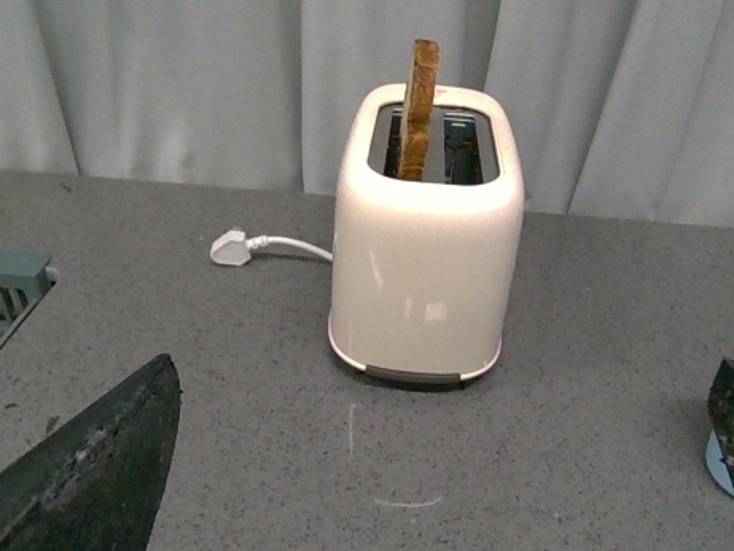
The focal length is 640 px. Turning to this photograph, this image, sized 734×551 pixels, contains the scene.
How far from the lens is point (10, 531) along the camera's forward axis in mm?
64

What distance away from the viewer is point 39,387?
47.6cm

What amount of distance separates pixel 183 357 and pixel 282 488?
0.492 feet

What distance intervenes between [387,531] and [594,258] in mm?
385

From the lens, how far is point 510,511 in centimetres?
40.1

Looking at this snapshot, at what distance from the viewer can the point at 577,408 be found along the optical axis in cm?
47.5

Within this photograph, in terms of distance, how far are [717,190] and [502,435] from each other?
0.427 m

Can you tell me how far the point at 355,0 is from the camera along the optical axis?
614 millimetres

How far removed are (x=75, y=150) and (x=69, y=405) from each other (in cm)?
39.8

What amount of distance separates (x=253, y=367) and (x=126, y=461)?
42.4cm

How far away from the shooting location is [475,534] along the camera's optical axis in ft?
1.273

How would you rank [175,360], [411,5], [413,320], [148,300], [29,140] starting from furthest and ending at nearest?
[29,140] > [411,5] > [148,300] > [175,360] > [413,320]

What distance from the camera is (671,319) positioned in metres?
0.571

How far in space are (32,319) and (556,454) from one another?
1.428 feet

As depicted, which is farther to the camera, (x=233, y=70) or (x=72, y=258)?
(x=233, y=70)

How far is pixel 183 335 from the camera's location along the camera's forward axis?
1.734 ft

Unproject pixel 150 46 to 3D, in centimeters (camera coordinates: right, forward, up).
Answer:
(-23.0, 67.2, 24.3)

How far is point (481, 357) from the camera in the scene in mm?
474

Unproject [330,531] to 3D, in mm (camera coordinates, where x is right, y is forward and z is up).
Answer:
(-22, 387, -154)

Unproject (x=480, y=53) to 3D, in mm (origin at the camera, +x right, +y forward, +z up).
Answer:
(116, 643, 228)

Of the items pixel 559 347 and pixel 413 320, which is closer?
pixel 413 320

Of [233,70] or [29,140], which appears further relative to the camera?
[29,140]

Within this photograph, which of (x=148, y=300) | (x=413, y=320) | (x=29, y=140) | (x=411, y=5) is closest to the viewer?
(x=413, y=320)
